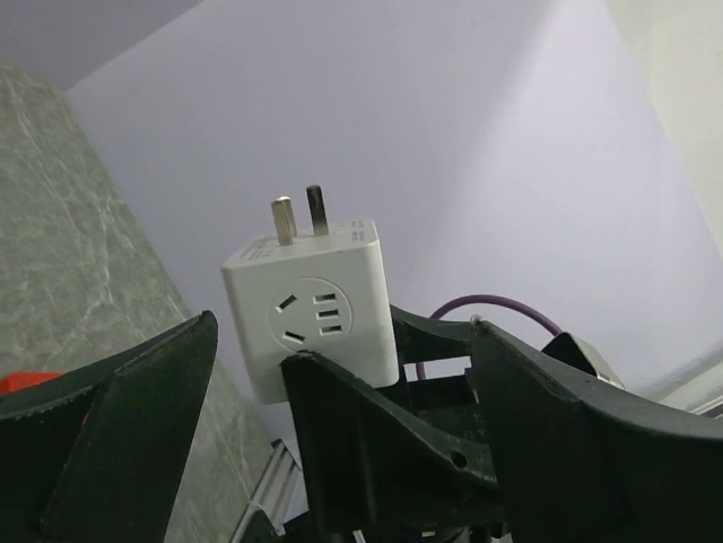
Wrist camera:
1. what sideways move puts the gripper in line with the plug (meters)? Reply in plain English.
That's 0.012 m left.
2. In the direction the gripper is pointing, how far off is the plug (meters)? Reply in plain English.
I'd say 0.010 m.
